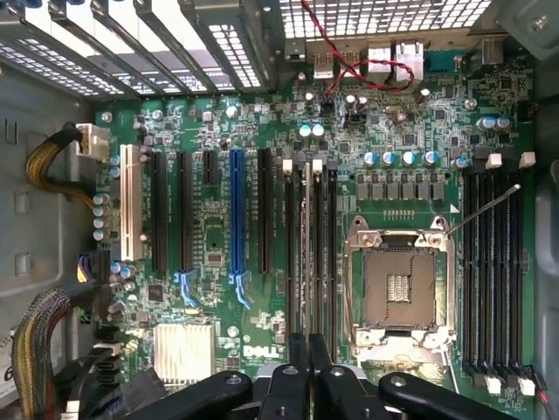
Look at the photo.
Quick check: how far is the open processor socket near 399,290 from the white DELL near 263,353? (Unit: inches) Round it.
4 inches

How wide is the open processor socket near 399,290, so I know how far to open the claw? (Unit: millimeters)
77 millimeters

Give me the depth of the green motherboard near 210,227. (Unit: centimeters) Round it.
26 centimeters

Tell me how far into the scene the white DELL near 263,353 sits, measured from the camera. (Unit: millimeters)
258 millimeters

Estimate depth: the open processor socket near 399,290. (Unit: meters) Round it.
0.25 meters

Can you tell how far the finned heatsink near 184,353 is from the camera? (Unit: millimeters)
255 millimeters

